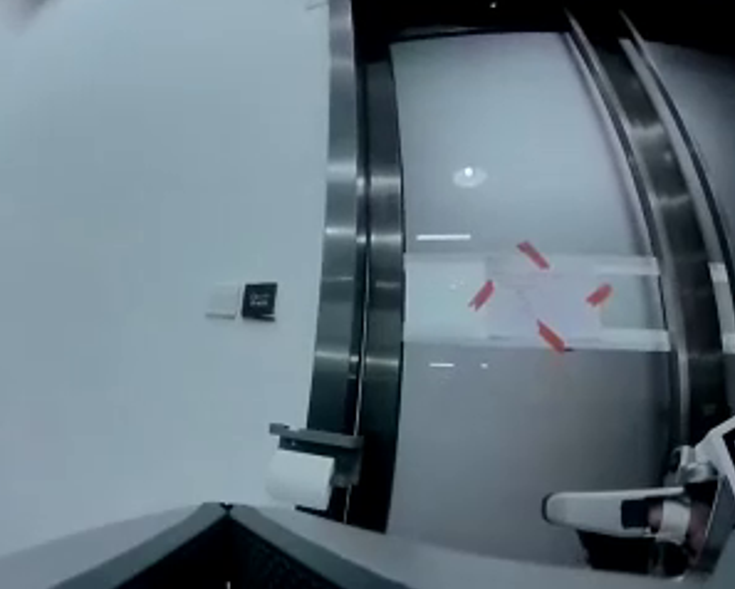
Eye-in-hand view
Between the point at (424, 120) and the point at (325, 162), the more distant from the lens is the point at (424, 120).
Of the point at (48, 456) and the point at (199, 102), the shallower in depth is the point at (48, 456).
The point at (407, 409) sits 0.946 meters from the camera.
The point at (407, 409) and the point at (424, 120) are 0.897 meters apart.
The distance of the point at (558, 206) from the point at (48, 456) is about 1.666 meters.
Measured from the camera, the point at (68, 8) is 1.914 meters away.
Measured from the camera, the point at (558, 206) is 1.081 meters away.
